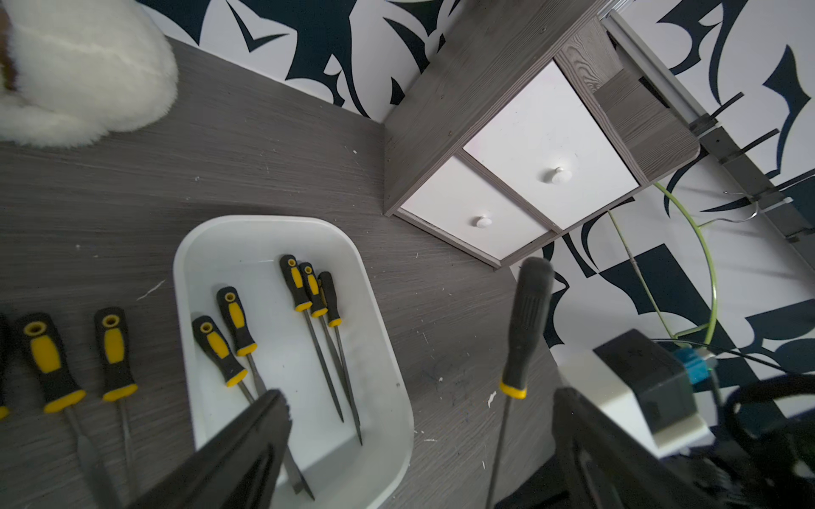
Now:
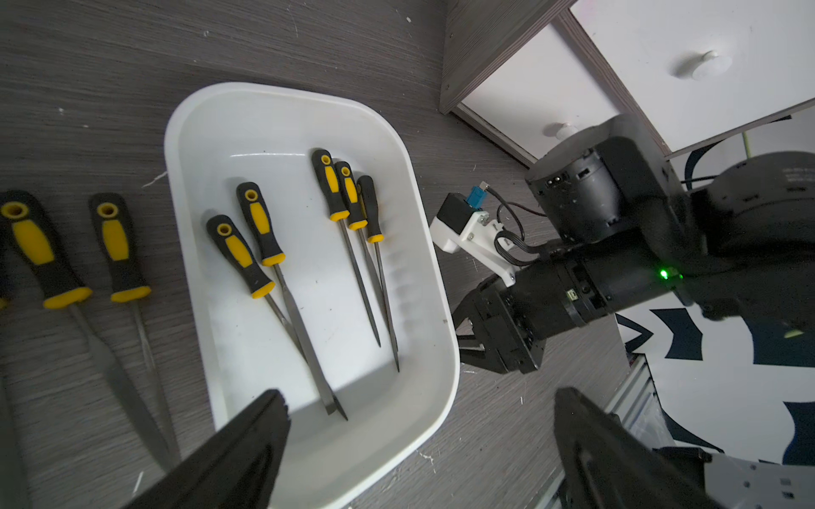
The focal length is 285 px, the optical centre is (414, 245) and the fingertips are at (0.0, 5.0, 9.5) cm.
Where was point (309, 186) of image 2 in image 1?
[277, 284]
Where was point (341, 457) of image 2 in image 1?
out of view
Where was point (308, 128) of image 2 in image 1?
[278, 240]
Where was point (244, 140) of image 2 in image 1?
[227, 254]
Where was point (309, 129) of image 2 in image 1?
[278, 240]
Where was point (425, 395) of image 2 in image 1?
[384, 458]
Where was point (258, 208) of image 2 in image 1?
[235, 307]
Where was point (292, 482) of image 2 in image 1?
out of view
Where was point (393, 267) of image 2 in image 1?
[351, 346]
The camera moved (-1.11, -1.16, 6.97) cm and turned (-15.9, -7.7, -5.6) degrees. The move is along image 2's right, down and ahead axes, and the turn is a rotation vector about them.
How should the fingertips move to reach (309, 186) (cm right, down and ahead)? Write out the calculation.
Match in image 1: (277, 284)
Lens distortion: small
With the camera's turn undone = (277, 284) rotated by (15.9, 7.7, 5.6) degrees = (322, 193)
Disparity in x = 322 - 309 = 13 px
Pixels from centre = 322 - 414 = -92 px
Depth = (focal length * move right - pixels from centre * move ahead) / disparity = (285 * (-1.11) - (-92) * 6.97) / 13 = (-316.35 - (-641.24)) / 13 = 324.89 / 13 = 25.0 cm
Right of the camera: about -9.3 cm
Down from the camera: about -4.9 cm
From the fingertips = (right, down, depth) - fingertips = (-9.3, -4.9, 25.0) - (0.0, 5.0, 9.5) = (-9.3, -9.9, 15.5) cm
Would the fingertips close on that exact spot? no
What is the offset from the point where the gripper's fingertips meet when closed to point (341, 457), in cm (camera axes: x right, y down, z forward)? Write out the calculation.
Match in image 1: out of view, so can't triangulate
Depth by eye: about 19.1 cm
Right of the camera: about -4.9 cm
Down from the camera: about 13.4 cm
From the fingertips = (right, down, depth) - fingertips = (-4.9, 13.4, 19.1) - (0.0, 5.0, 9.5) = (-4.9, 8.4, 9.6) cm
Would the fingertips close on that exact spot? no
